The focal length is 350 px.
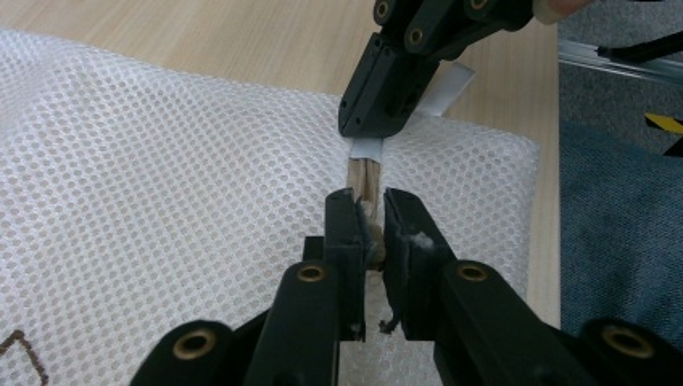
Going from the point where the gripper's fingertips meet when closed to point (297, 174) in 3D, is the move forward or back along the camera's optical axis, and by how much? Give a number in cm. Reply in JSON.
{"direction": "forward", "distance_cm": 3.0}

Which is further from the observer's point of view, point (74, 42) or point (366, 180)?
point (74, 42)

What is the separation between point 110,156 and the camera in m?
0.150

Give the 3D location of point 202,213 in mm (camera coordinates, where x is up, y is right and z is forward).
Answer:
(-8, -57, 142)

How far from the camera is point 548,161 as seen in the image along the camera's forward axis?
0.499 ft

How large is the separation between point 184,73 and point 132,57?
0.033m

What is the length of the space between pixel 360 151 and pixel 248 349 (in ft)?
0.315

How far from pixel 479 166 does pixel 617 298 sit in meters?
0.114

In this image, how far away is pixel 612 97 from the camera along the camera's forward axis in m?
0.969

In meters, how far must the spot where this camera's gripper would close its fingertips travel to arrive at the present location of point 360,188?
0.020

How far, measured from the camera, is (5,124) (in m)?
0.154

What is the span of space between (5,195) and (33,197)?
1.1 centimetres

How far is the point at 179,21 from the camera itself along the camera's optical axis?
189 mm

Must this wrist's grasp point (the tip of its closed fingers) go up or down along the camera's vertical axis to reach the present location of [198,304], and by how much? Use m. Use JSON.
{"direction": "down", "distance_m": 0.033}

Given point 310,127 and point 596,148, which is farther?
point 596,148

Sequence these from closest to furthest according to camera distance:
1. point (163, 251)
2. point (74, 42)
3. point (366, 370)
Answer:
point (366, 370) → point (163, 251) → point (74, 42)

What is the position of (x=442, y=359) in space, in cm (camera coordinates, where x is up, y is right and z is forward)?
(-3.3, 2.0, 6.9)

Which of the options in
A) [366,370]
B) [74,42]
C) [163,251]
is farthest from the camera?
[74,42]

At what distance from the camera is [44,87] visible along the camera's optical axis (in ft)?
0.537

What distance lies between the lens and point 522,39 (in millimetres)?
183

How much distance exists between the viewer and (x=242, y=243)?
0.444ft

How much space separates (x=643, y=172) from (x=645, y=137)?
38.65 inches

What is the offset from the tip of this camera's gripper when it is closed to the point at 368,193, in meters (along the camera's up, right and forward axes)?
(0.007, 0.000, 0.016)

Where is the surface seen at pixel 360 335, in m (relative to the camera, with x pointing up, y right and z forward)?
(-0.031, 0.004, 0.077)

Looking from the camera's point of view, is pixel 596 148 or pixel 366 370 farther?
pixel 596 148

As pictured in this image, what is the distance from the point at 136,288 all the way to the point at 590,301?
0.704 ft

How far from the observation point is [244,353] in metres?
0.062
